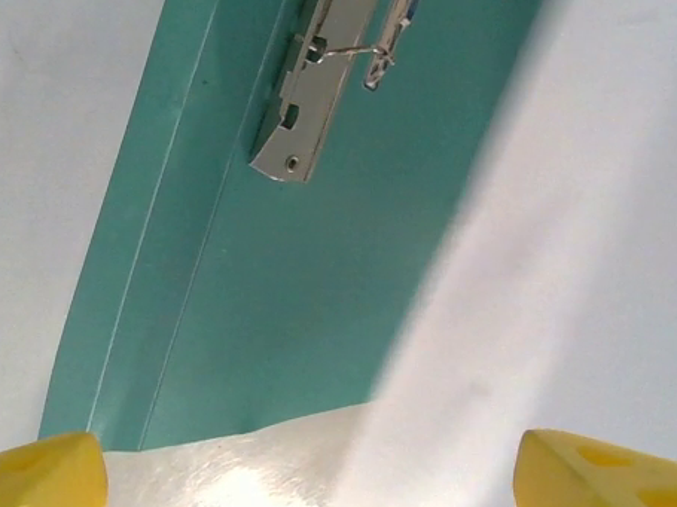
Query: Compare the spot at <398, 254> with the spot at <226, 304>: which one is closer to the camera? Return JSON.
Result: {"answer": "spot at <226, 304>"}
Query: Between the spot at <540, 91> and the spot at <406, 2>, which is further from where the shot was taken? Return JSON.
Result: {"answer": "spot at <540, 91>"}
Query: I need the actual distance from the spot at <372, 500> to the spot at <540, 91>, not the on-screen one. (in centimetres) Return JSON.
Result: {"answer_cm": 26.3}
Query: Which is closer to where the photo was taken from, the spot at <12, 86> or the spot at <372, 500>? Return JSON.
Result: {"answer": "spot at <12, 86>"}
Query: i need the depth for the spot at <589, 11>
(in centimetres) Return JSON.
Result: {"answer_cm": 30.5}
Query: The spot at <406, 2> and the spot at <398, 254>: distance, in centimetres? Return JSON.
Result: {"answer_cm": 12.4}
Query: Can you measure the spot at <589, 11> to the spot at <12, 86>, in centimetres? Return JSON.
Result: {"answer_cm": 28.4}
